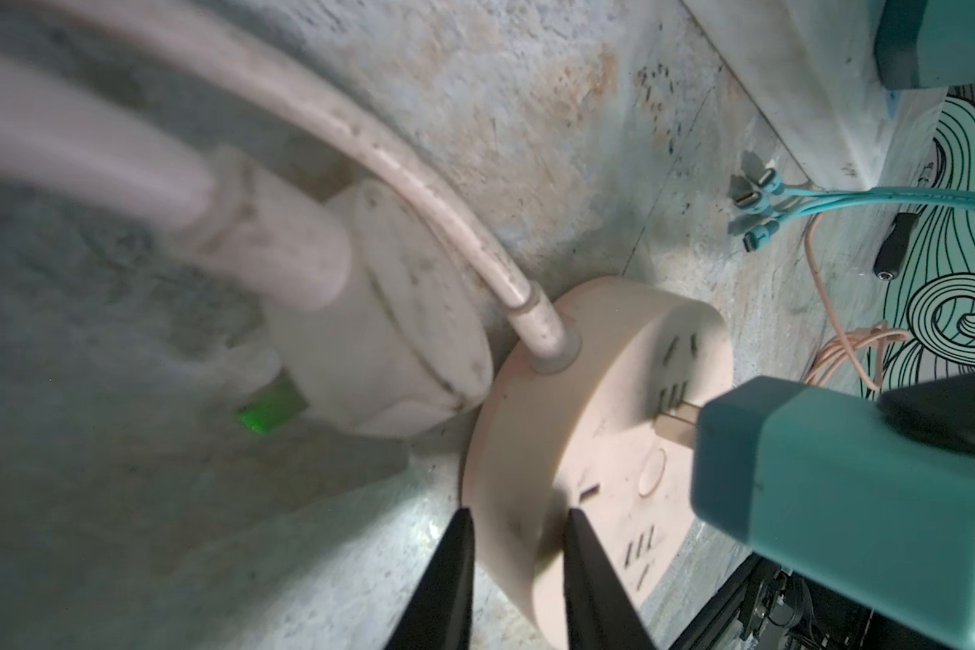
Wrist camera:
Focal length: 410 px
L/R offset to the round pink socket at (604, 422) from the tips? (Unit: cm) The side offset from the fingertips to the round pink socket at (604, 422) works out to 2.2 cm right.
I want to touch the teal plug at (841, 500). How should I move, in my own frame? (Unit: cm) For the tool tip to get to the teal plug at (841, 500), move it 5.7 cm right, 2.6 cm up and 1.3 cm back.
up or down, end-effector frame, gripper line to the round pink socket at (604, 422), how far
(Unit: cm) In tool coordinates, the vertical delta from the gripper's pointing axis to the round pink socket at (604, 422) is 1.9 cm up.
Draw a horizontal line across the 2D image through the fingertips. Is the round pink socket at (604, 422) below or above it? In the 2D image, the round pink socket at (604, 422) is above the fingertips.
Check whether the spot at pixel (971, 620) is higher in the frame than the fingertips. No.
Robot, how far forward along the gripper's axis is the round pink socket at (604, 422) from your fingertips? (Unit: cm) The axial distance from the jaws to the round pink socket at (604, 422) is 1.2 cm.
